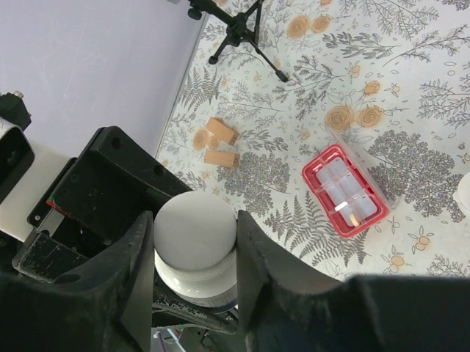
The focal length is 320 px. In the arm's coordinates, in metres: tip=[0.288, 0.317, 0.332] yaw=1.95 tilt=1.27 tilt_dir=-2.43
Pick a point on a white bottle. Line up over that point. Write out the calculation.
White bottle: pixel (196, 219)
Going straight down, the gripper lands at: (403, 241)
Error right in the image: about 0.008 m (as if seen from straight overhead; perspective puts the point's pixel left of the landing spot)
Error up in the image: about -0.002 m
Image right, in the arm's axes = (cos(yaw), sin(yaw)) = (cos(1.95), sin(1.95)) = (-0.370, 0.929)
Image up, in the arm's axes = (-sin(yaw), cos(yaw)) = (-0.929, -0.370)
Move = error right * image right + error up * image up = 0.008 * (-0.370, 0.929) + (-0.002) * (-0.929, -0.370) = (-0.001, 0.008) m
Goal = tip + move = (0.288, 0.317) + (-0.001, 0.008) = (0.287, 0.325) m
Distance to move = sqrt((-0.001)^2 + 0.008^2) = 0.008 m
Lined up before moving (within 0.02 m)? 0.008 < 0.02, so yes
